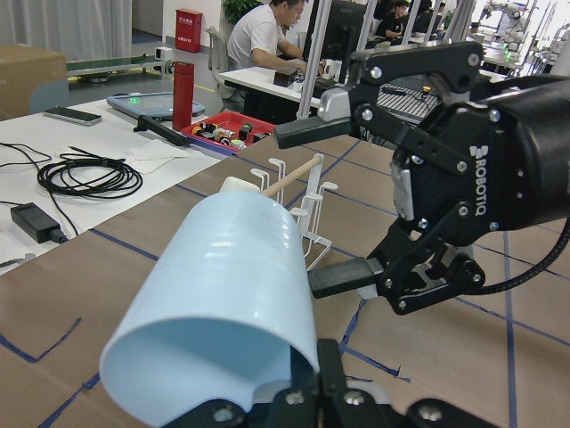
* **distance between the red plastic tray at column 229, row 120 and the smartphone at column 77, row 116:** 20 inches
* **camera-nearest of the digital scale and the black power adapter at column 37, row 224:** The black power adapter
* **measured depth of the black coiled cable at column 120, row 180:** 41 inches
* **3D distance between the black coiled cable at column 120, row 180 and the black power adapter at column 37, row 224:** 11 inches
